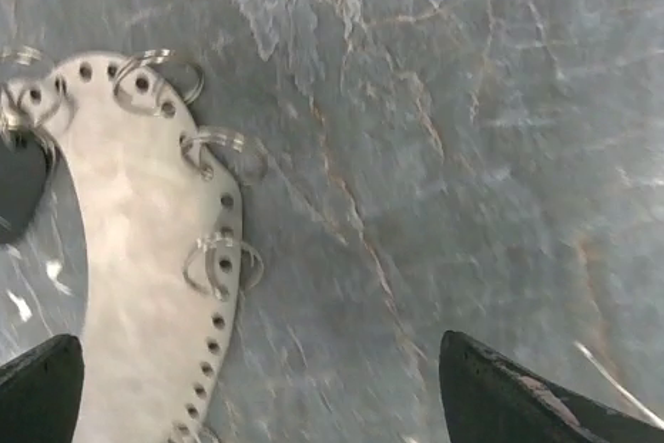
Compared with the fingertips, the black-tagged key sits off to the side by 3.0 inches left.
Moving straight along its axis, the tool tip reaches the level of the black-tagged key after 2.6 inches.
